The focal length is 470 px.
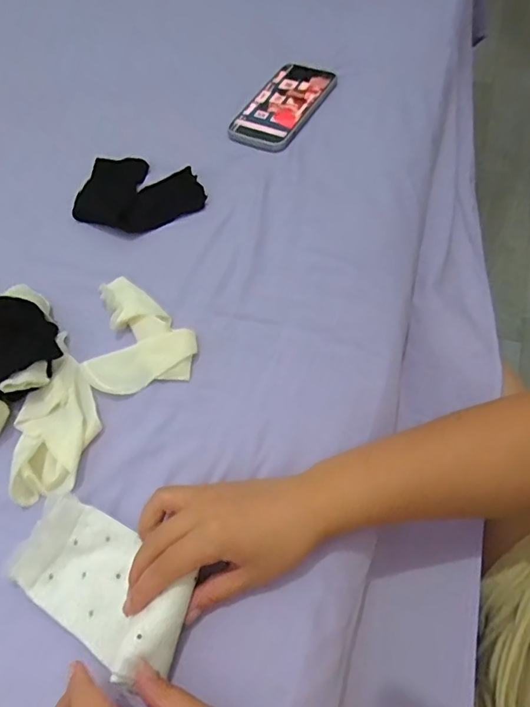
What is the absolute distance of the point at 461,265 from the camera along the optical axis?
558 millimetres

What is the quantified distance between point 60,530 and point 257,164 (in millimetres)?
427

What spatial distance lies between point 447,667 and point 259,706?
186 millimetres

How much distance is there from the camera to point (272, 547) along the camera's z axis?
305 mm

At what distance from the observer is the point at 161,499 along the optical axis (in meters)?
0.332

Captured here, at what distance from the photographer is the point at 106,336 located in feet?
1.465

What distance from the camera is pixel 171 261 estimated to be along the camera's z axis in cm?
46.6

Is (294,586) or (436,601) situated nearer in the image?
(294,586)

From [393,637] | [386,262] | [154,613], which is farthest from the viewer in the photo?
[386,262]

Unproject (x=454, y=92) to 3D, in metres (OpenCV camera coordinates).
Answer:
(0.255, -0.350, 0.633)

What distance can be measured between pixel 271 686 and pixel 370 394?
0.227 meters

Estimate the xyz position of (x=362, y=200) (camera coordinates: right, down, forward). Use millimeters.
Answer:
(102, -160, 492)

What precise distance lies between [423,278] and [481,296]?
0.294 ft

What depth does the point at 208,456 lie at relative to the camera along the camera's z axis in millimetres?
385

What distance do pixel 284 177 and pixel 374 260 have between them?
141 mm

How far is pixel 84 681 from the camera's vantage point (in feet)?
0.854

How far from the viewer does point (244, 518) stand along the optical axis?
0.304m

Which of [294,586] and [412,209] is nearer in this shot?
[294,586]

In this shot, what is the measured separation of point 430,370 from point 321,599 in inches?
9.89

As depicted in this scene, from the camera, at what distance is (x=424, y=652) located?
0.395 m

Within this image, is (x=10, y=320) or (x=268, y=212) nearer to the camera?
(x=10, y=320)

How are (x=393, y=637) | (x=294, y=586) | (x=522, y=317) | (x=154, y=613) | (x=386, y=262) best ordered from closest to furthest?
(x=154, y=613)
(x=294, y=586)
(x=393, y=637)
(x=386, y=262)
(x=522, y=317)

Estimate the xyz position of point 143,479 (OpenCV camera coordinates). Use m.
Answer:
(-0.098, 0.101, 0.378)
